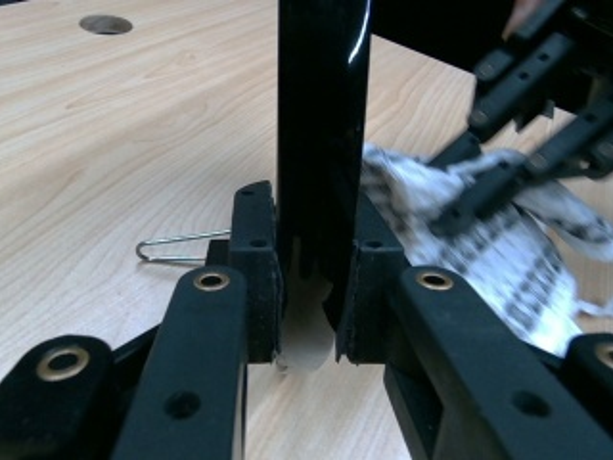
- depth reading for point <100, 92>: 30 cm.
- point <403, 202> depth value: 17 cm.
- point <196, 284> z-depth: 7 cm.
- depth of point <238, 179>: 27 cm.
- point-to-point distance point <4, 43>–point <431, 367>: 42 cm.
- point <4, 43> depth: 32 cm.
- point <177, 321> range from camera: 6 cm.
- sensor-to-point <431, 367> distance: 7 cm.
